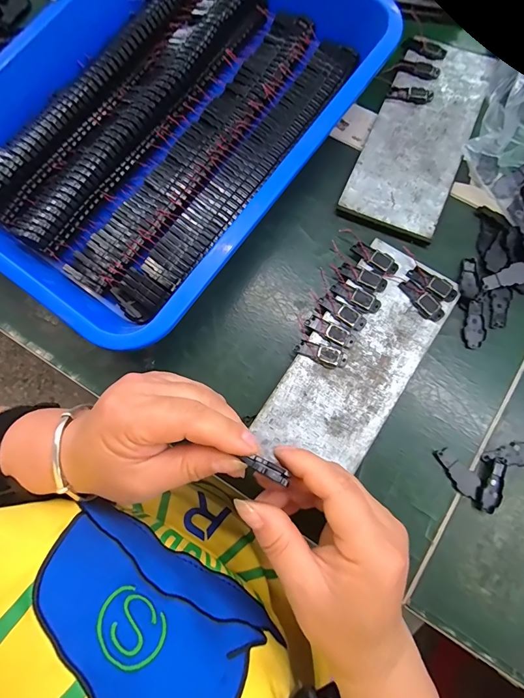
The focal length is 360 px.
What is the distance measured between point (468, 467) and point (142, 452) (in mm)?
224

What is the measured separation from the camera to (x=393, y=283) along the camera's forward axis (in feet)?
0.93

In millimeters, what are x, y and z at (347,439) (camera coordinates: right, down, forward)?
(61, 65, 259)

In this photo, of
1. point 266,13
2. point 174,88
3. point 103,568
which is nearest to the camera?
point 103,568

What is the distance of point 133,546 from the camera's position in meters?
0.23

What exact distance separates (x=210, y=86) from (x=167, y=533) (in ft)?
1.22

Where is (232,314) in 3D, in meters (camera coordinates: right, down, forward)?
(-0.024, -0.028, 0.291)

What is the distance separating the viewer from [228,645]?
205mm

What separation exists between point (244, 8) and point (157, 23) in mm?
78

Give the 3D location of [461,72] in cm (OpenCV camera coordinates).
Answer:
(18.1, -25.0, 32.8)

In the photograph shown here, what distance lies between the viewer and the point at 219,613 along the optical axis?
0.719 feet

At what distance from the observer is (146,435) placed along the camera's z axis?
7.04 inches

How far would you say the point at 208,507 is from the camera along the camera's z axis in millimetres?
311

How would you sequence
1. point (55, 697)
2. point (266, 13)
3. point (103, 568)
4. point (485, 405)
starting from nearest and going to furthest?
point (55, 697), point (103, 568), point (485, 405), point (266, 13)

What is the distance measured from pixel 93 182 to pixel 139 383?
0.624 feet

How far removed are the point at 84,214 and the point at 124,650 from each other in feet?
0.97

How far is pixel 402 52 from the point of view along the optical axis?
337 mm

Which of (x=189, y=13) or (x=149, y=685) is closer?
(x=149, y=685)

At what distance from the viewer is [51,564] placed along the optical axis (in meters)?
0.19

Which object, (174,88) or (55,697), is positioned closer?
(55,697)

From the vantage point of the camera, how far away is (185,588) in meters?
0.22

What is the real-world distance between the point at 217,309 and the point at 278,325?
0.168 feet
